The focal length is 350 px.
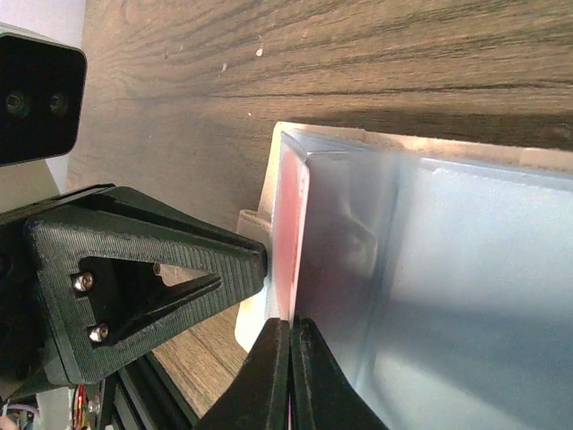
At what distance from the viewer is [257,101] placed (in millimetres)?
170

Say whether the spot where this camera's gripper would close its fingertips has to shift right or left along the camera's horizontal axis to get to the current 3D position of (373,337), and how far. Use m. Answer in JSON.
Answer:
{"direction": "right", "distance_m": 0.026}

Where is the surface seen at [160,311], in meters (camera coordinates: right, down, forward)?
(-0.049, 0.038, 0.137)

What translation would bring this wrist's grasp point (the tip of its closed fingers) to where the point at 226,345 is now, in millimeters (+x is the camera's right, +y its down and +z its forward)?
(-31, 32, 84)

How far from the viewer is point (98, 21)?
442 millimetres

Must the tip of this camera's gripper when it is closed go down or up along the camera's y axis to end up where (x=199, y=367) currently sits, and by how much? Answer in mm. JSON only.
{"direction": "down", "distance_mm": 53}

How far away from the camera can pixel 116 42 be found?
371mm

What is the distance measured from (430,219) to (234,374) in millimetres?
128

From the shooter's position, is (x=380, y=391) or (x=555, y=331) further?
(x=380, y=391)

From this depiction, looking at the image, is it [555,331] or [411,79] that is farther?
[411,79]

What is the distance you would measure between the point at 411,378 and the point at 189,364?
0.494ft

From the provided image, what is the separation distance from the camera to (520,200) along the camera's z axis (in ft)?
0.258

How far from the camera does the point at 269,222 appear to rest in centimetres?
14.5

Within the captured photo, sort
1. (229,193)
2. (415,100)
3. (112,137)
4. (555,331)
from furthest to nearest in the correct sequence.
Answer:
(112,137)
(229,193)
(415,100)
(555,331)

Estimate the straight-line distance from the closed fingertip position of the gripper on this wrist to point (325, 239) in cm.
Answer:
2.9

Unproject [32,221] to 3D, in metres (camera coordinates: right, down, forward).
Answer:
(-0.084, 0.002, 0.115)

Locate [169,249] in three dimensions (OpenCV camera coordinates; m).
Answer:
(-0.041, 0.012, 0.124)

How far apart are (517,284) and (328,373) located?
0.049m

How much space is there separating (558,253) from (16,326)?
0.523 ft

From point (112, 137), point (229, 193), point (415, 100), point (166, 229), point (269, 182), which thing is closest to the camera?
point (415, 100)

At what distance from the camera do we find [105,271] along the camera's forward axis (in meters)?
0.132

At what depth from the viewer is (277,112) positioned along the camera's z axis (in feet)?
0.518

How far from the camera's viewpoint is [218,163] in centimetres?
19.4

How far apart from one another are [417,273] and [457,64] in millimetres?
60

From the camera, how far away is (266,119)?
16.3 centimetres

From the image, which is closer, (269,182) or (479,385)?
(479,385)

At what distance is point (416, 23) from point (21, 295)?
0.158 meters
